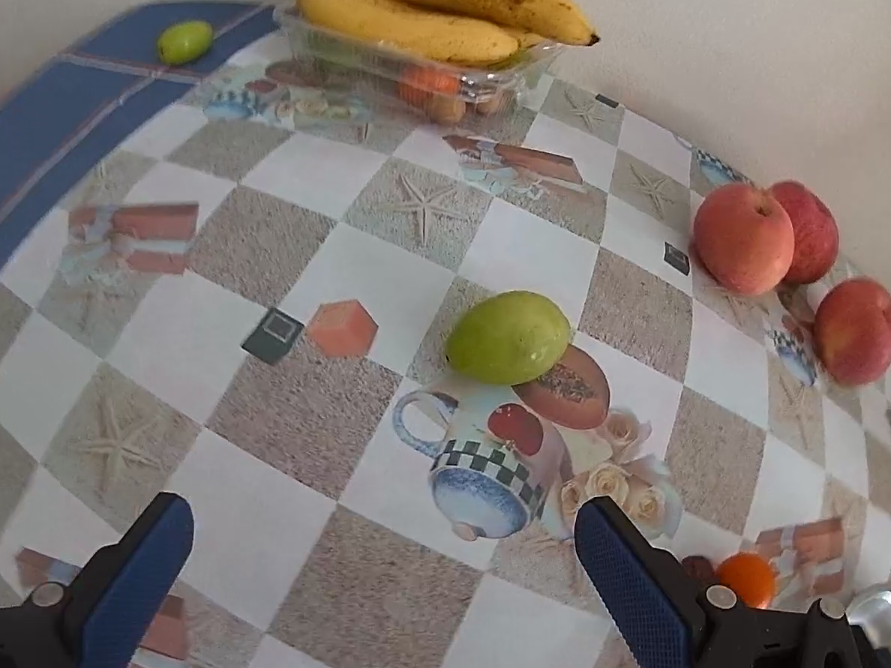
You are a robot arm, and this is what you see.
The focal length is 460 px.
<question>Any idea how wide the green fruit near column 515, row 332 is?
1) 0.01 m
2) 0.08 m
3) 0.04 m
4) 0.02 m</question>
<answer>3</answer>
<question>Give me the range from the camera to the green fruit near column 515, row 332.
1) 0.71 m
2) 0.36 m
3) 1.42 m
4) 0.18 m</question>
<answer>4</answer>
